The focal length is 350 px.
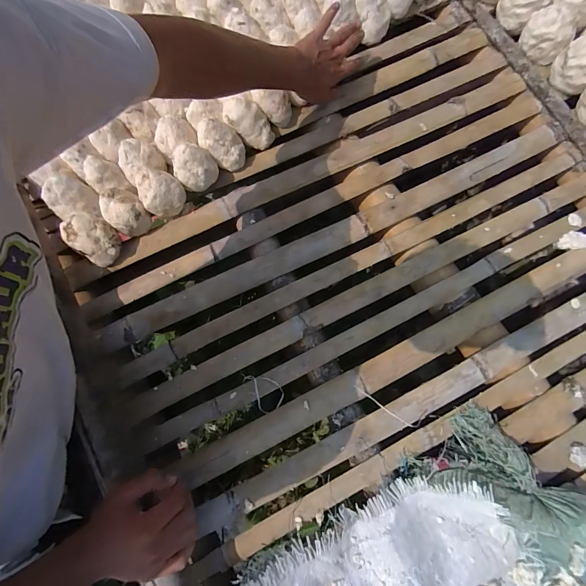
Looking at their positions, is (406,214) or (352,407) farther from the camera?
(406,214)

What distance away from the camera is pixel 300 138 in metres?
0.666

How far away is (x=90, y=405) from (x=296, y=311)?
325 millimetres

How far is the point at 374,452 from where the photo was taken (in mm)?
536

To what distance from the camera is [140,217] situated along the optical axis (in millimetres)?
569

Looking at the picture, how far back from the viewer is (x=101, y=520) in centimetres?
39.8

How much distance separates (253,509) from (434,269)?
1.566 feet

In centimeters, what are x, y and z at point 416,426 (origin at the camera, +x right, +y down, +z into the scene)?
(19.5, 21.1, 54.3)

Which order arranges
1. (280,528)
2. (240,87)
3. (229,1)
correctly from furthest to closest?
(229,1)
(280,528)
(240,87)

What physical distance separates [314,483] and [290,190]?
48.7 centimetres

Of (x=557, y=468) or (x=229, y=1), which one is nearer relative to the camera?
(x=557, y=468)

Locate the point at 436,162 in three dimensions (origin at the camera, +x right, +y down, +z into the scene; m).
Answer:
(0.271, -0.247, 0.653)

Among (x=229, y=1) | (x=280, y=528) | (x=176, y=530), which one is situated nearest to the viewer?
(x=176, y=530)

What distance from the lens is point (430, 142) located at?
0.668 meters

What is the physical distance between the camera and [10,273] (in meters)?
0.266

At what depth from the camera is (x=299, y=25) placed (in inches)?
26.10

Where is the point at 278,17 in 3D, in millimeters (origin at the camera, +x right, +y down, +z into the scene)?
(-28, -522, 654)

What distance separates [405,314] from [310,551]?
1.229 ft

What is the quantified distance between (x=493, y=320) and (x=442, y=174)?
0.916ft

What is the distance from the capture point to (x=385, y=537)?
0.481m

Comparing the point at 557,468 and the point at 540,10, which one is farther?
the point at 540,10

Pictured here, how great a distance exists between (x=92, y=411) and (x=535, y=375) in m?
0.675

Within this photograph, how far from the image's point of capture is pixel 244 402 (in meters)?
0.541
